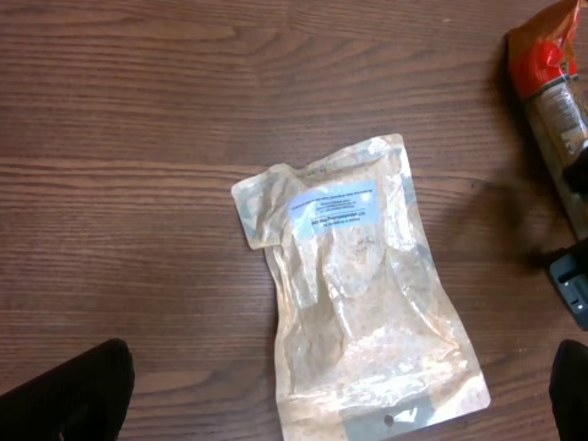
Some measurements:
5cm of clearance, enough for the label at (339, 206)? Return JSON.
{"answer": true}

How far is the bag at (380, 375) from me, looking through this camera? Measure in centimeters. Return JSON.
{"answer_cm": 29.7}

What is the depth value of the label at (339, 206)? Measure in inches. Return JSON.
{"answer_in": 12.1}

